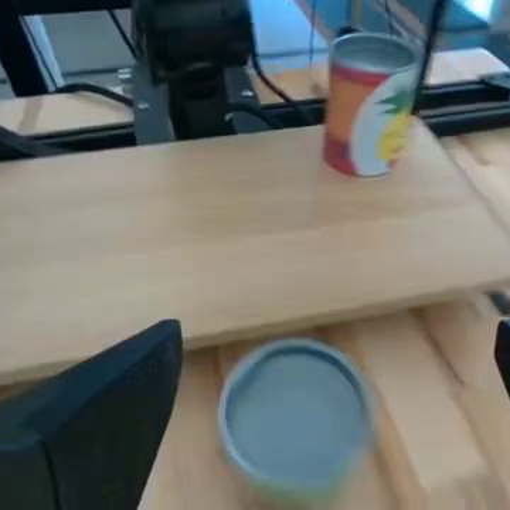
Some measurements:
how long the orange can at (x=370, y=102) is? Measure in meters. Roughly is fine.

It's about 0.10 meters long.

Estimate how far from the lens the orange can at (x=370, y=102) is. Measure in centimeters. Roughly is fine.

It's 31 centimeters away.

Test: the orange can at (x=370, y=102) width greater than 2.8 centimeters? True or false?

true

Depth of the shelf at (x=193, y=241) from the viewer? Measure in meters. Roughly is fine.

It's about 0.30 meters away.

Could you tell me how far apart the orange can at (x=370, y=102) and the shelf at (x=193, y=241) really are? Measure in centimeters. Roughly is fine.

~15 centimeters

